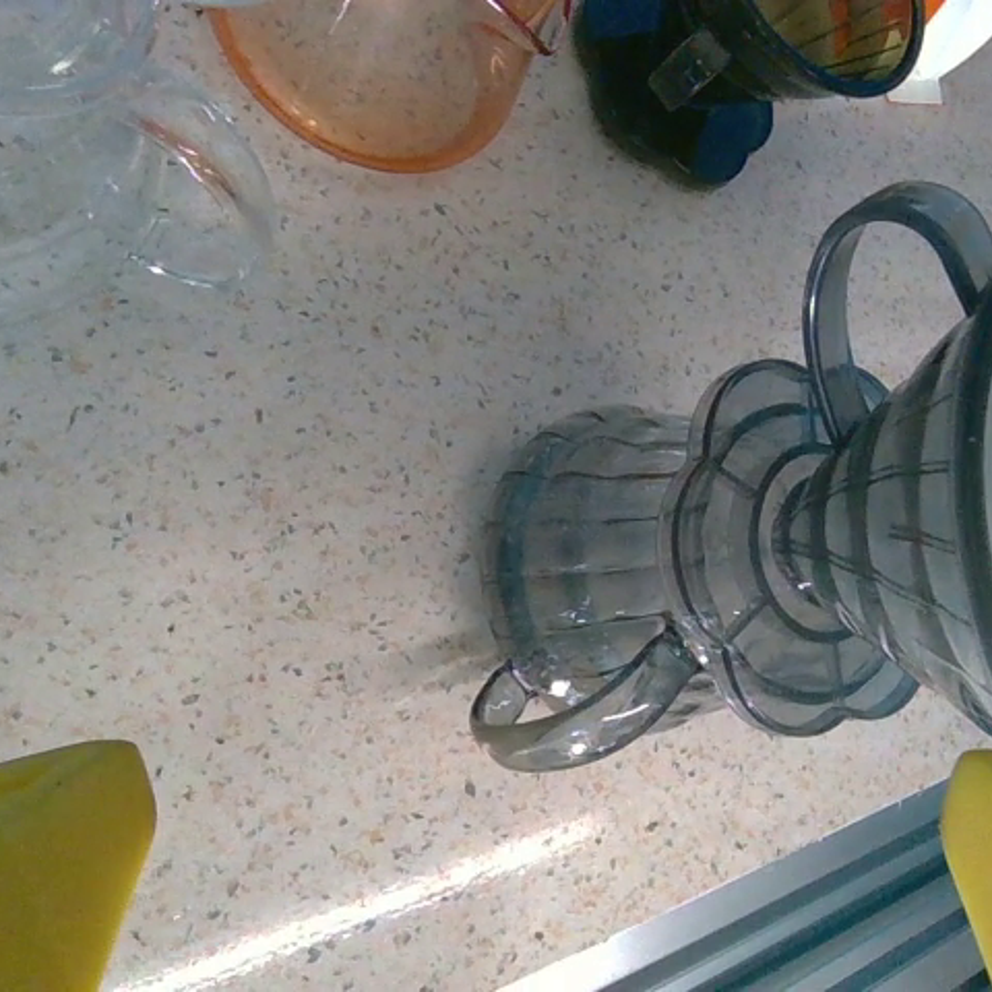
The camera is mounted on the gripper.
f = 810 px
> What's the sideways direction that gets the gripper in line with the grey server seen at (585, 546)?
right
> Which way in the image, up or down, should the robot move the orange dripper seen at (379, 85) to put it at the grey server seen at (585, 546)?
down
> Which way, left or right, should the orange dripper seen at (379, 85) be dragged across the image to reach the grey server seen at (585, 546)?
right
